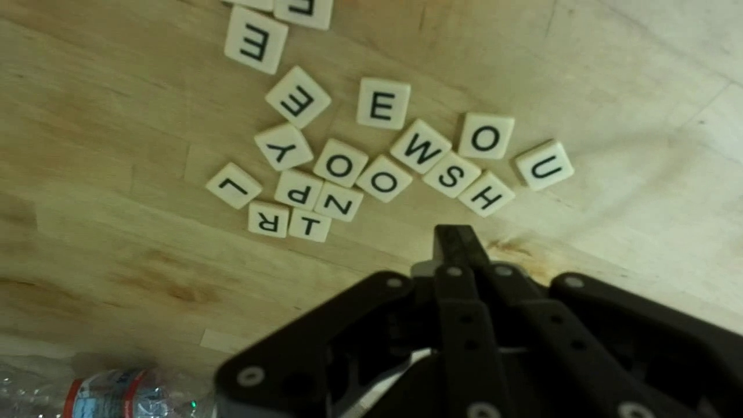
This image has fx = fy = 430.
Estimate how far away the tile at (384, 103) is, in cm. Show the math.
Actual size ≈ 1.8 cm
Opposite edges: (359, 100), (407, 107)
Size in pixels = √((407 - 359)² + (107 - 100)²) = 49 px
Depth = focal length · actual size / size in pixels = 430 · 1.8 / 49 = 15.8 cm
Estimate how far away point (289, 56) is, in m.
0.154
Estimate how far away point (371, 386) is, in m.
0.115
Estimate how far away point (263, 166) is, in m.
0.187
